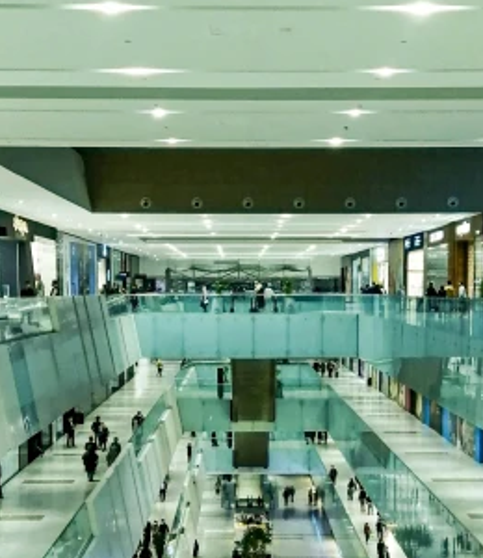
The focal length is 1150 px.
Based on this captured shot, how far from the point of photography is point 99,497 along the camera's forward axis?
2040 cm

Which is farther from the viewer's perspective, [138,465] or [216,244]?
[216,244]

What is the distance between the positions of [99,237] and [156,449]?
20.9 m

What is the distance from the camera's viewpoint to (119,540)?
74.2 feet

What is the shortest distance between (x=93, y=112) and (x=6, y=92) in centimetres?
207

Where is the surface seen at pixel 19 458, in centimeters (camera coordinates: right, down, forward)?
(-645, 519, 3306)

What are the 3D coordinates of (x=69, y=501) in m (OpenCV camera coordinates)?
(-3.95, 5.08, 25.99)

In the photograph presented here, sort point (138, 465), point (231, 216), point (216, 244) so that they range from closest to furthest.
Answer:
1. point (138, 465)
2. point (231, 216)
3. point (216, 244)

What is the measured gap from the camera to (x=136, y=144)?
2356cm

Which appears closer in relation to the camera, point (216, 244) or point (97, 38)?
point (97, 38)

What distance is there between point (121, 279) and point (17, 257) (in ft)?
96.3

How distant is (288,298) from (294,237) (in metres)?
12.9

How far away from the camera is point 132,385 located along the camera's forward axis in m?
58.7

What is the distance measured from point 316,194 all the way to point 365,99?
37.8 feet

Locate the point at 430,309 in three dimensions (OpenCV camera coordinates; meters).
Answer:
(4.19, 0.69, 25.60)

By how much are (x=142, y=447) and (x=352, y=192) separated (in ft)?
27.3

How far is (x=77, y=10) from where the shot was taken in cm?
1155

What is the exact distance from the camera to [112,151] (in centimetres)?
3093

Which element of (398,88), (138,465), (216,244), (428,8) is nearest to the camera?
(428,8)

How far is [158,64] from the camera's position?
1431cm

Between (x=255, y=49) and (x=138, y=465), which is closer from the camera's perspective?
(x=255, y=49)

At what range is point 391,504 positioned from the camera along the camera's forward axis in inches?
1031

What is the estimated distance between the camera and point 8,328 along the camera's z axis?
18.4 meters
